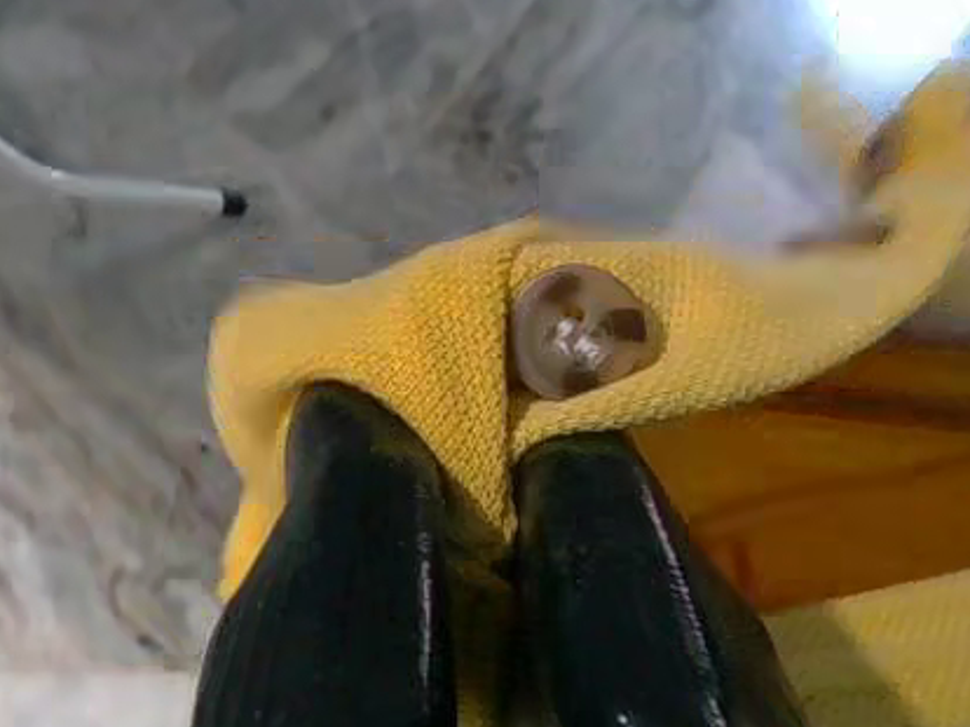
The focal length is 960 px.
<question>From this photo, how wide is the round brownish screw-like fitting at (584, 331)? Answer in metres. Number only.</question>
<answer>0.012</answer>
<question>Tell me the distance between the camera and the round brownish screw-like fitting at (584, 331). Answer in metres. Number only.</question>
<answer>0.082</answer>
